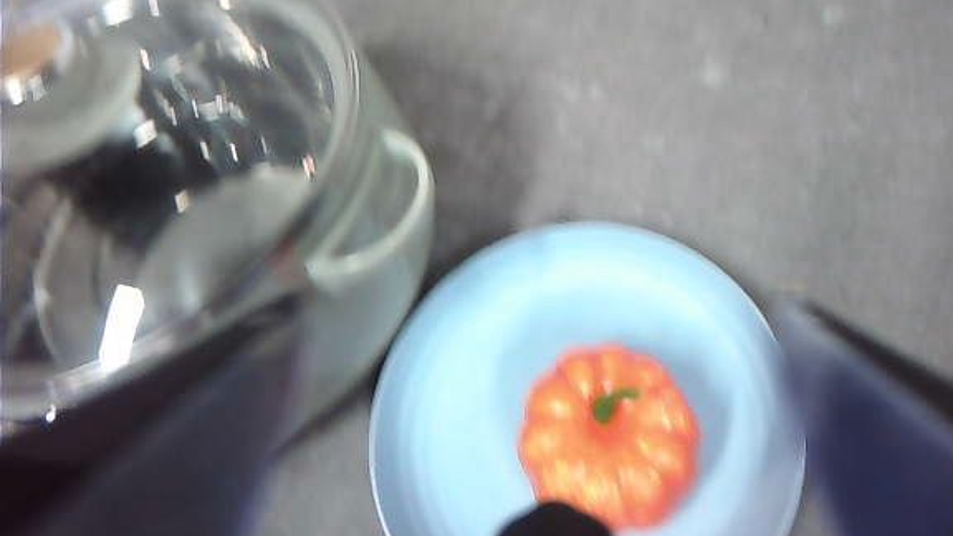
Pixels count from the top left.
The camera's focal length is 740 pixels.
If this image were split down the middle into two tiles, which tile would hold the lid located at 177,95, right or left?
Left
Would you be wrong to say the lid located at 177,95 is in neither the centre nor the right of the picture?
No
